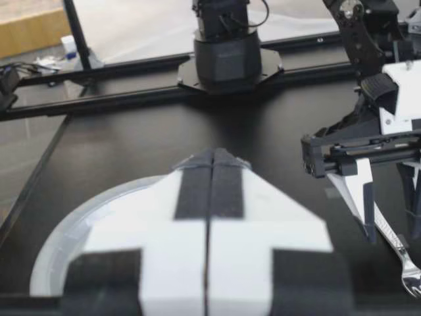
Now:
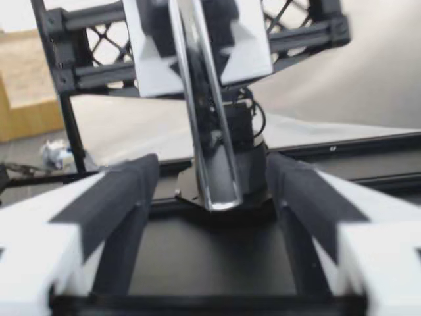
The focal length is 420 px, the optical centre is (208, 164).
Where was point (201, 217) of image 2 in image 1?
[201, 103]
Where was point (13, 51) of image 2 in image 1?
out of view
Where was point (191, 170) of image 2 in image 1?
[190, 62]
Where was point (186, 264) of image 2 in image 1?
[192, 135]
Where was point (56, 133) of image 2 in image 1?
[44, 50]
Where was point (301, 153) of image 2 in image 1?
[291, 45]
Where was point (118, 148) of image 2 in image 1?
[119, 48]
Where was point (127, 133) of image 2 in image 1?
[126, 34]
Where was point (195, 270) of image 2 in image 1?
[200, 139]
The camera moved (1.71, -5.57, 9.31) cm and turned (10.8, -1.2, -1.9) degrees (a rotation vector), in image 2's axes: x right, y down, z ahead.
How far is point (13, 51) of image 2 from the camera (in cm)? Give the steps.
In image 1: out of view, so can't triangulate
Depth by eye ≈ 365.5 cm
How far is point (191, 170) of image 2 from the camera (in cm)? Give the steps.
In image 1: (190, 62)
Lens distortion: small
Corrected for the turn = (190, 62) rotated by (-10.8, 1.2, 1.9) degrees = (201, 143)
Parallax in y = 143 − 170 = -27 px
Pixels from centre = 143 − 164 = -21 px
Depth = (focal length × move down − pixels from centre × move ahead) ÷ parallax = (420 × (-5.57) − (-21) × 9.31) ÷ (-27) = (-2339.4 − (-195.51)) ÷ (-27) = -2143.89 ÷ (-27) = 79.4 cm
